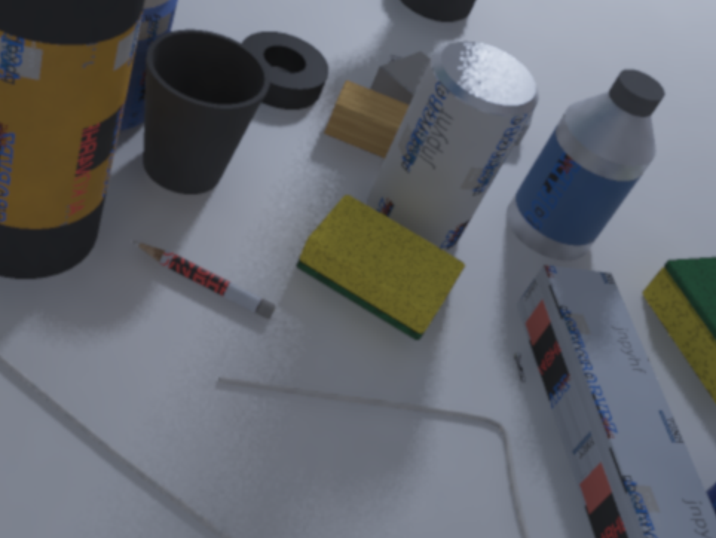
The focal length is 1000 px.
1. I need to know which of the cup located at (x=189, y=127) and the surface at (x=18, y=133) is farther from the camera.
the cup located at (x=189, y=127)
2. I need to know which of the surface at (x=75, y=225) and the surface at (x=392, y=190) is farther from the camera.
the surface at (x=392, y=190)
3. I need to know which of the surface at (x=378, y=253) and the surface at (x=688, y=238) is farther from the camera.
the surface at (x=688, y=238)
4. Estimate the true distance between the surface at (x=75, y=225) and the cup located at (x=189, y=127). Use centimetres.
9.2 cm
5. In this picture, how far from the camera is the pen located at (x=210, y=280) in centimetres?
55.8 cm
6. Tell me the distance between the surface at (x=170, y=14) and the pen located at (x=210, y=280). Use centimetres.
16.1 cm
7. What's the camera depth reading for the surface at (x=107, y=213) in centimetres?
57.8 cm
